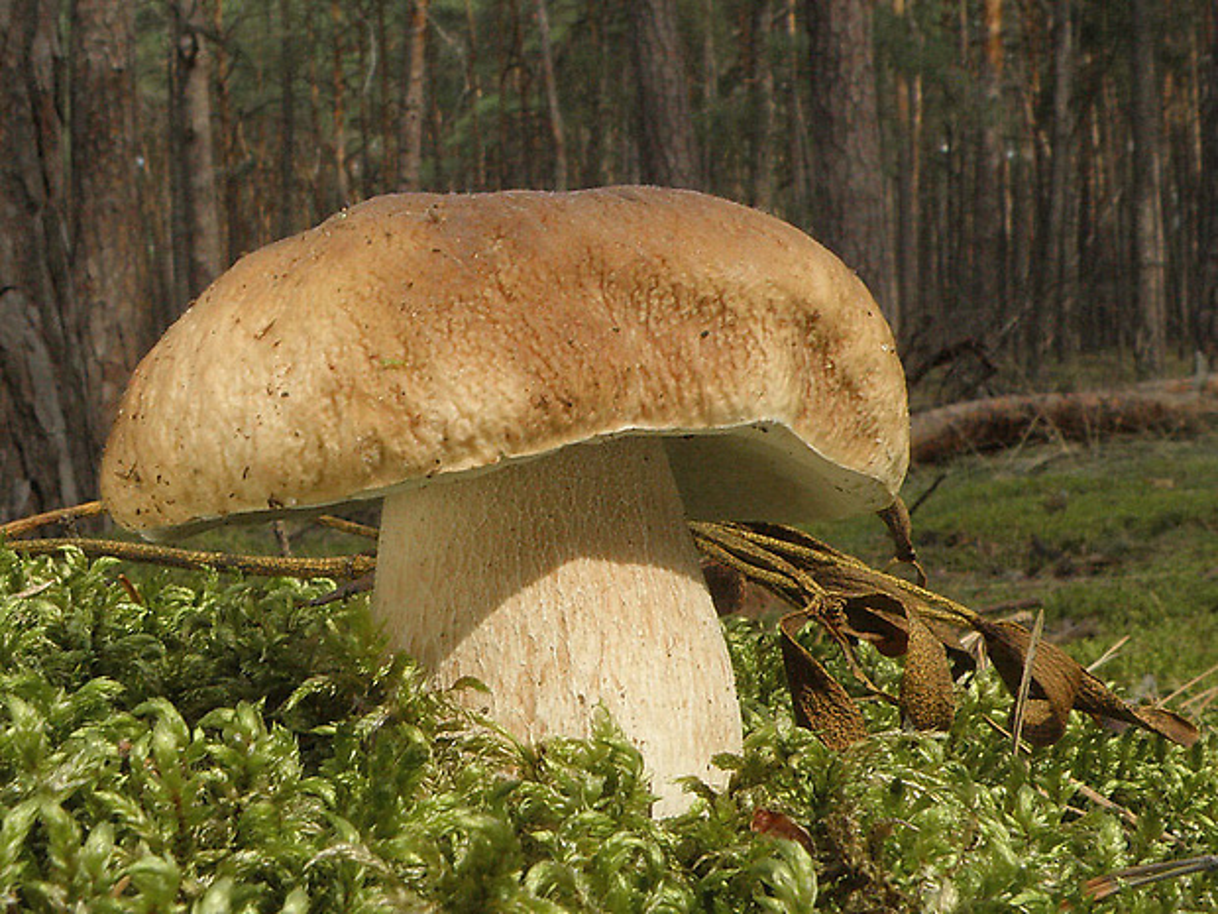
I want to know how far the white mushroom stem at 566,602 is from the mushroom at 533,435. 4.3 cm.
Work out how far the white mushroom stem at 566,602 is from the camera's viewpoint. 24.9 cm.
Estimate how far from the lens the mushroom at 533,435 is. 21.6 cm.
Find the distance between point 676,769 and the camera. 24.6 cm.
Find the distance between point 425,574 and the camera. 25.2 cm.
